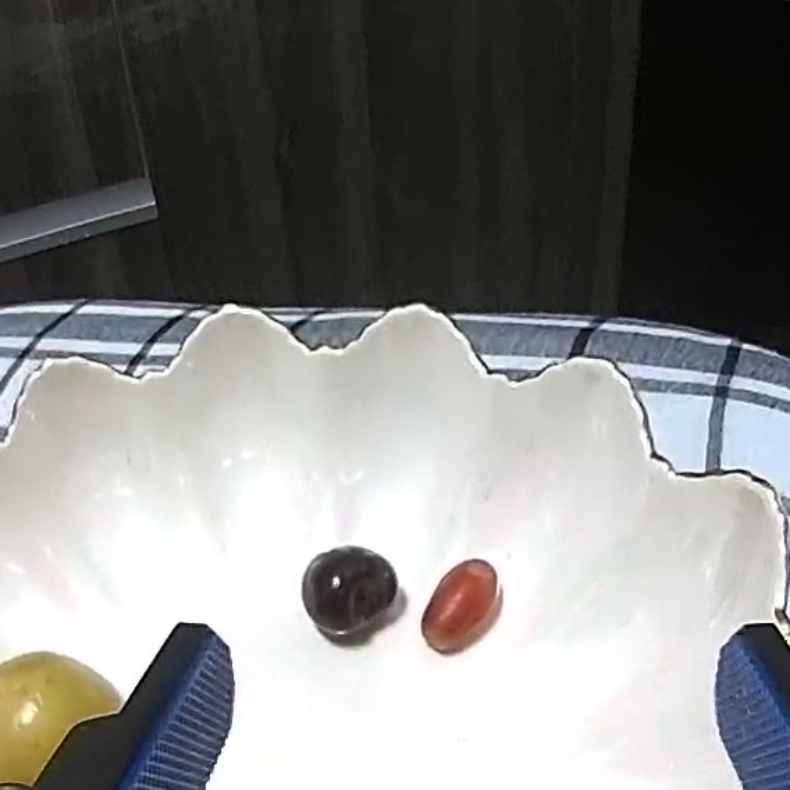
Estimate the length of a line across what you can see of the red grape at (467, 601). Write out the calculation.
Real span ~ 3.0 cm
Edges: (426, 643), (496, 573)
Apparent span = sqrt((496 - 426)**2 + (643 - 573)**2) = 99 px
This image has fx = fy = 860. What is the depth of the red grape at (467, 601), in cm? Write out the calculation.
Depth = focal length * real span / apparent span = 860 * 3.0 / 99 = 26.1 cm
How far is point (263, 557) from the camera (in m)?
0.275
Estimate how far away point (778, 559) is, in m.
0.200
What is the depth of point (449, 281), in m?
0.797
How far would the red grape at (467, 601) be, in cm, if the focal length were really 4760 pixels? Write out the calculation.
Depth = focal length * real span / apparent span = 4760 * 3.0 / 99 = 144.2 cm
